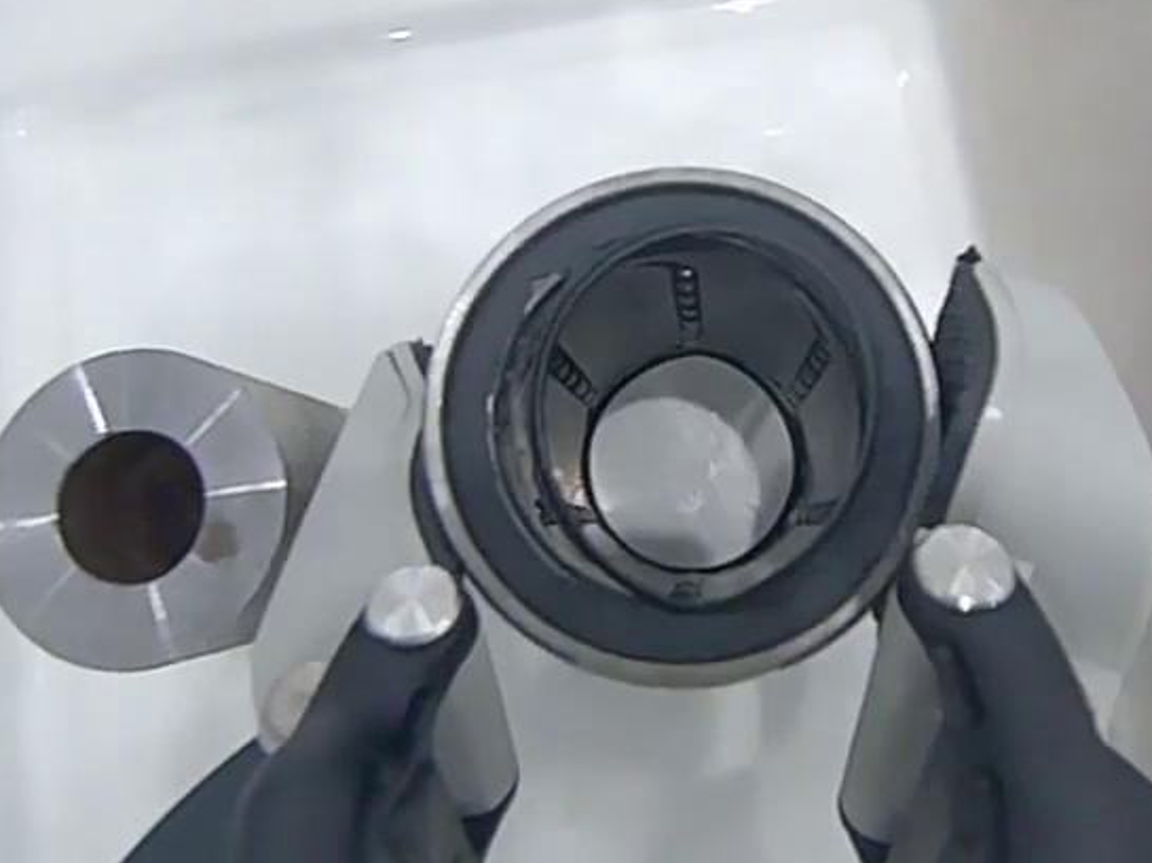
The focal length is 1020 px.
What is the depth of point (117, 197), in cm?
17.8
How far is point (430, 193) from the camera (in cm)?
17.8
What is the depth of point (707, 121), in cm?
17.9
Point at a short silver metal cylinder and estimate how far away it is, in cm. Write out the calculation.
Pixel: (144, 487)
Edges: (88, 668), (193, 357)
Size in the image = √((193 − 88)² + (668 − 357)²) = 328 px
Physical size ≈ 3.8 cm
Distance = focal length × physical size ÷ size in the image = 1020 × 3.8 ÷ 328 = 11.8 cm
